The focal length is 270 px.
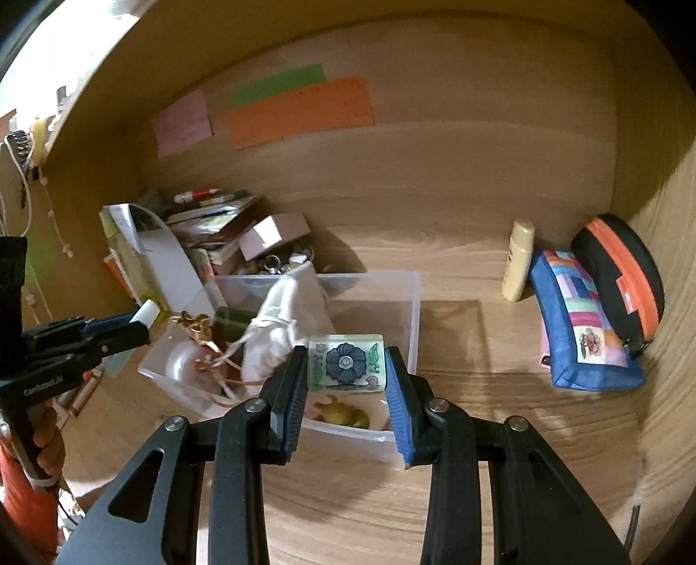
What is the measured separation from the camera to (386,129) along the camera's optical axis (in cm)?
26.9

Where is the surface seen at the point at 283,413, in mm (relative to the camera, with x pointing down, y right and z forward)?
(39, -19, 75)

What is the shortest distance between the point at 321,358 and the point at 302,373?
0.65 inches

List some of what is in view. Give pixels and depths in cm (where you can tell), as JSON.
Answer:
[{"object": "black-and-orange zip case", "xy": [622, 269]}, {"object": "blue patchwork pouch", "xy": [582, 321]}, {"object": "cream bottle", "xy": [518, 260], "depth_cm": 26.2}, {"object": "clear plastic bin", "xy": [404, 313]}, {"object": "dark blue flower", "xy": [346, 360], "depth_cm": 11.7}]

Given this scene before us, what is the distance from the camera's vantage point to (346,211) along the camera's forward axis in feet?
1.150

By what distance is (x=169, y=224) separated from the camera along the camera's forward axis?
33.8cm

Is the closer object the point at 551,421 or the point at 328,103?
the point at 551,421

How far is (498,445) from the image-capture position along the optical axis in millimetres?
60

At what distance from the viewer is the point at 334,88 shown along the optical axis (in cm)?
25.1

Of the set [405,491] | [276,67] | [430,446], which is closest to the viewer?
[430,446]

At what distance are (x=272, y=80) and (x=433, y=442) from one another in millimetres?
382

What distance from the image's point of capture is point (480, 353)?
0.825 ft

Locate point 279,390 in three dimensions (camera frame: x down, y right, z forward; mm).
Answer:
(35, -23, 87)

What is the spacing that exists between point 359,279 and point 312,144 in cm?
18.5

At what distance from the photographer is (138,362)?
1.035 feet

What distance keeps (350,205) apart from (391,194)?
0.057m

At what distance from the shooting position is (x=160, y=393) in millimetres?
267

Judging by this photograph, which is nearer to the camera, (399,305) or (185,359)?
(185,359)
